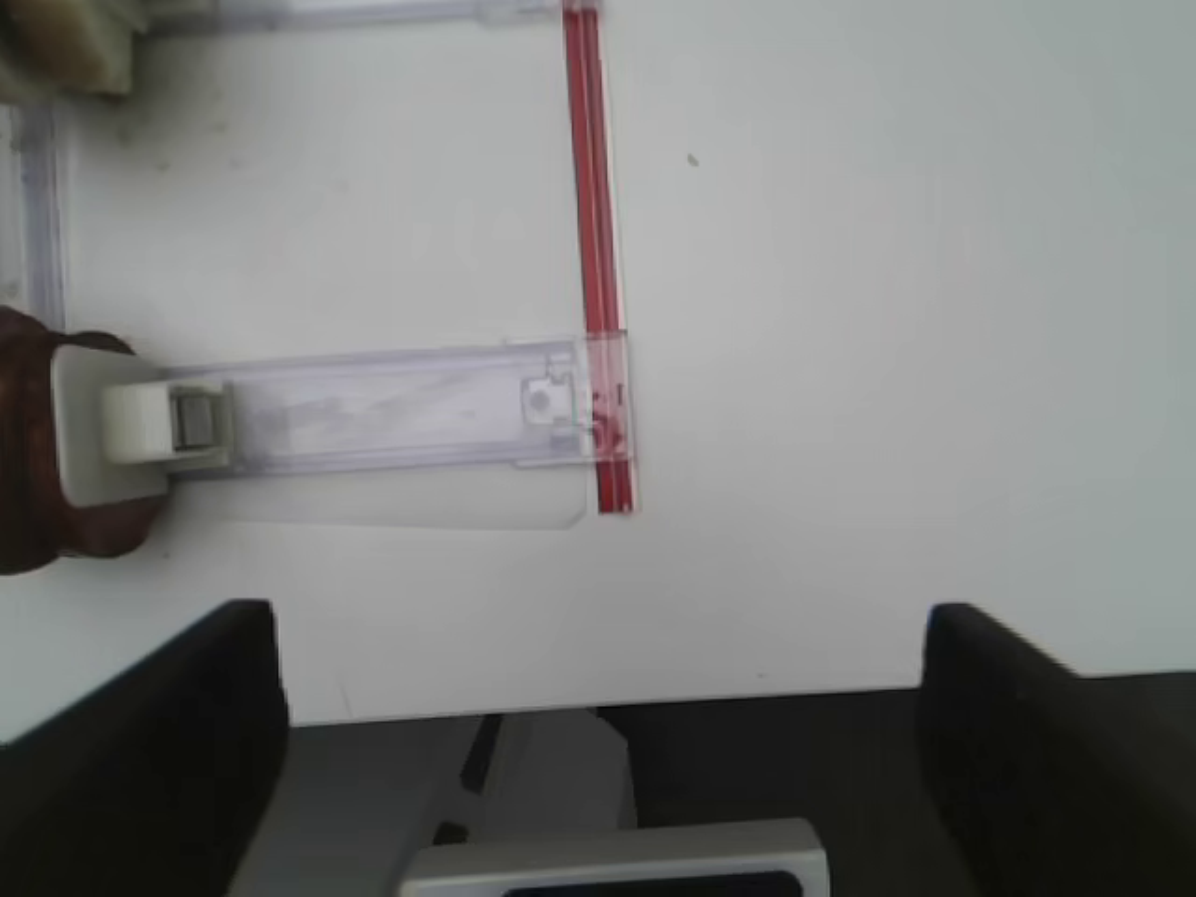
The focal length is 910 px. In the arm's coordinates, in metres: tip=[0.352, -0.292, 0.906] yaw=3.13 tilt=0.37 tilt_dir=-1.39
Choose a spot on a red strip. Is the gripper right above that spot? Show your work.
Red strip: at (583, 55)
Spot straight below the gripper: (635, 525)
Offset right in the picture ≈ -0.017 m
Offset up in the picture ≈ 0.140 m
Picture right, in the arm's axes = (cos(yaw), sin(yaw)) = (cos(3.13), sin(3.13)) = (-1.000, 0.012)
Picture up, in the arm's axes = (-sin(yaw), cos(yaw)) = (-0.012, -1.000)
Move = offset right · picture right + offset up · picture up = -0.017 · (-1.000, 0.012) + 0.140 · (-0.012, -1.000) = (0.015, -0.140) m
New position = tip + move = (0.352, -0.292) + (0.015, -0.140) = (0.367, -0.432) m
Distance to move = √(0.015² + (-0.140)²) = 0.141 m
Lined up (within 0.02 m)? 0.141 ≥ 0.02, so no
